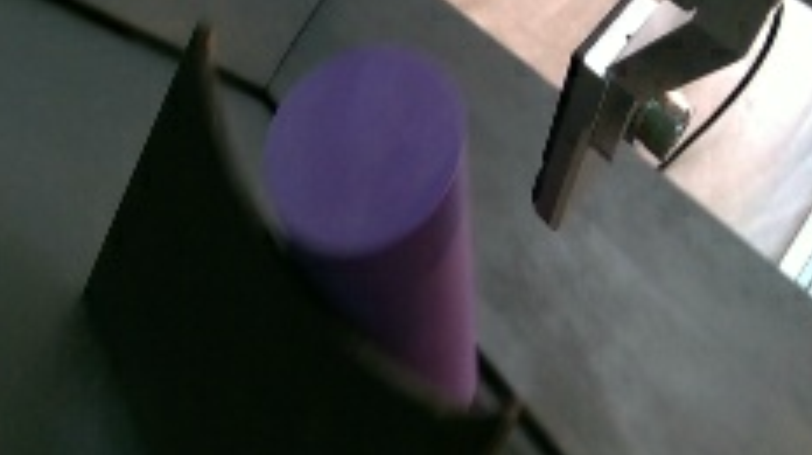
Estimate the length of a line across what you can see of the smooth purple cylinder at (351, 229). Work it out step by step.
Actual size ≈ 4.5 cm
Opposite edges: (281, 233), (466, 223)
Size in the image = √((466 − 281)² + (233 − 223)²) = 185 px
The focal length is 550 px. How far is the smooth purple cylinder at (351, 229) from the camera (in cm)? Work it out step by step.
Distance from the camera = focal length × actual size ÷ size in the image = 550 × 4.5 ÷ 185 = 13.4 cm
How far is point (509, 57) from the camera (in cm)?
49.4
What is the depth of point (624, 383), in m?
0.325
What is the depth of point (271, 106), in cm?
46.7
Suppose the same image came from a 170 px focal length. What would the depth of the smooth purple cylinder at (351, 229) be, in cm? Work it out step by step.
Distance from the camera = focal length × actual size ÷ size in the image = 170 × 4.5 ÷ 185 = 4.1 cm
